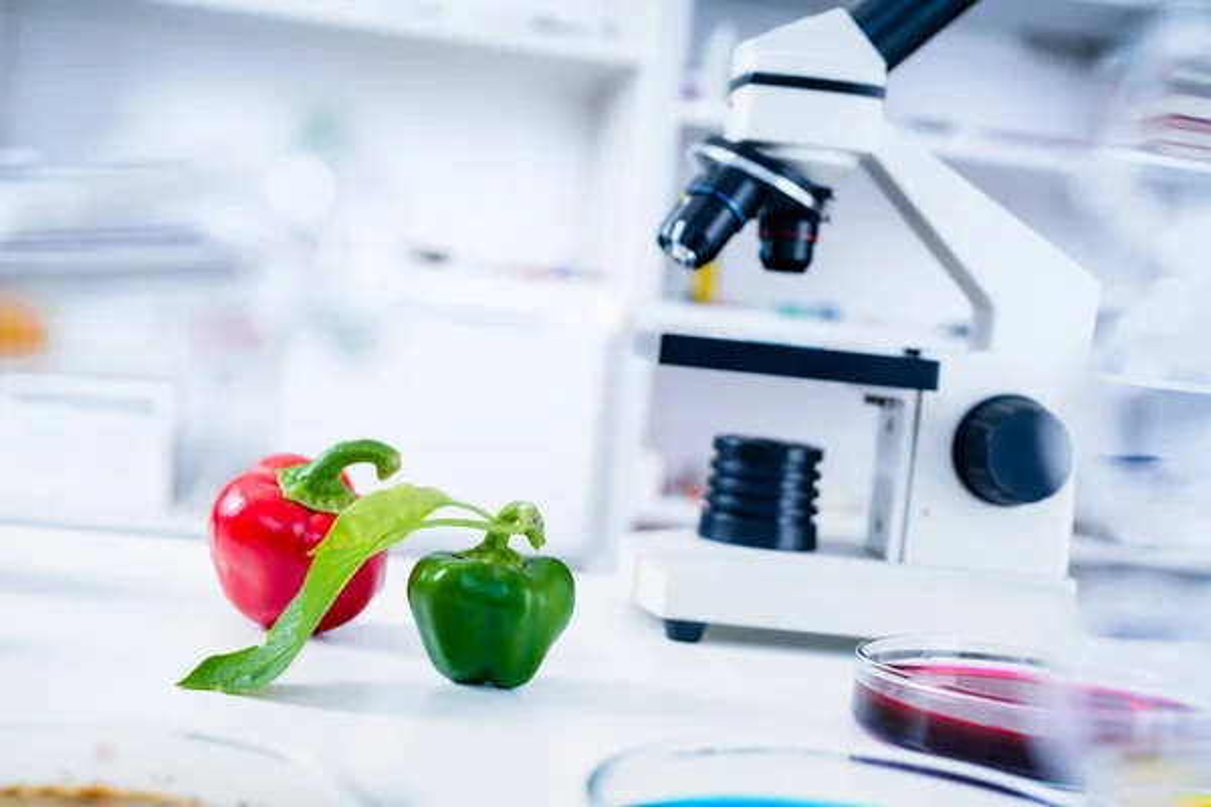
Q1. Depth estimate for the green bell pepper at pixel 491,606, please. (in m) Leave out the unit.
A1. 0.584

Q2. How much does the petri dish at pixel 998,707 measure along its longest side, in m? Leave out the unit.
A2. 0.102

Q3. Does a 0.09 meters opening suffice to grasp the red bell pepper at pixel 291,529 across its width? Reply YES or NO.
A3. YES

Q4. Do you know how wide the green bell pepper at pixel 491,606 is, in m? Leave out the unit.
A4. 0.055

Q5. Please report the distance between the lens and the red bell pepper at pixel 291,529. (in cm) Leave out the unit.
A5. 63.2

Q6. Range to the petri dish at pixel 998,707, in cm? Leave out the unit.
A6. 55.3

